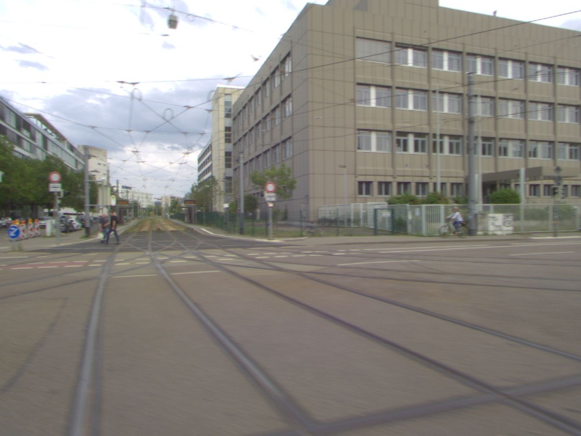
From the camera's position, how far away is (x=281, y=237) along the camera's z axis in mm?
27607

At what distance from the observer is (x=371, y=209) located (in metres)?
32.1

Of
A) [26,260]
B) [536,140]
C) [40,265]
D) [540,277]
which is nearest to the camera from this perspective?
[540,277]

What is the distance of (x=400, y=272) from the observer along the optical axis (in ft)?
34.2

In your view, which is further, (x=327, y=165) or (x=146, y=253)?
(x=327, y=165)

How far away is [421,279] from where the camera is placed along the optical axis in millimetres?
9429

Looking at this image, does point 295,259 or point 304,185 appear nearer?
point 295,259

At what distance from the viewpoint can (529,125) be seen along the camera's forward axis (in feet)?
166

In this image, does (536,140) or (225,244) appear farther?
(536,140)

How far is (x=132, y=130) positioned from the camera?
796 inches

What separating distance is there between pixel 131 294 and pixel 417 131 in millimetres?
42462

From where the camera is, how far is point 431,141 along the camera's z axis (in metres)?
45.9

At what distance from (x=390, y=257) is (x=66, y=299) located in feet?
33.2

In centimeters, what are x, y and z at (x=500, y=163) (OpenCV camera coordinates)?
(2499, -619, 4923)

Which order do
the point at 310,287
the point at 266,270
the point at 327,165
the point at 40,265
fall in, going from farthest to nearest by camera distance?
the point at 327,165 > the point at 40,265 > the point at 266,270 > the point at 310,287

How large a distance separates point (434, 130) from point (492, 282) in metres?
40.3

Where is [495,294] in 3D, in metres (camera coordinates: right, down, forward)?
(3.67, 1.32, 7.41)

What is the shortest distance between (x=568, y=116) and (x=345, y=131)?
31989mm

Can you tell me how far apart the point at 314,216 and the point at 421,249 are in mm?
24792

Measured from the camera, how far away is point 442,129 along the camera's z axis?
46.4 m

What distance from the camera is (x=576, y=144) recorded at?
53.6 metres

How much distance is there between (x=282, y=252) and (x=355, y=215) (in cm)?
1982

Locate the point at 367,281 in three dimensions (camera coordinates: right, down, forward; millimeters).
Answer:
(1679, 1345, 9019)
